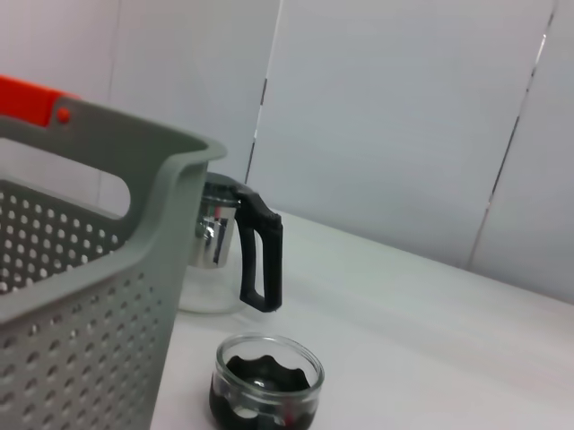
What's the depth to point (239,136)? approx. 84.1 cm
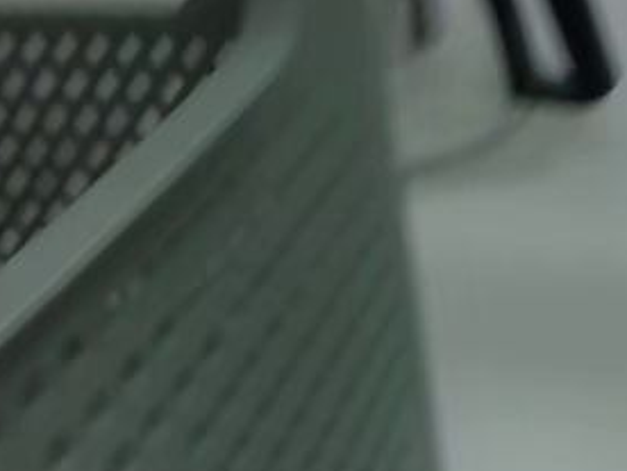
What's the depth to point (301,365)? approx. 25.5 cm
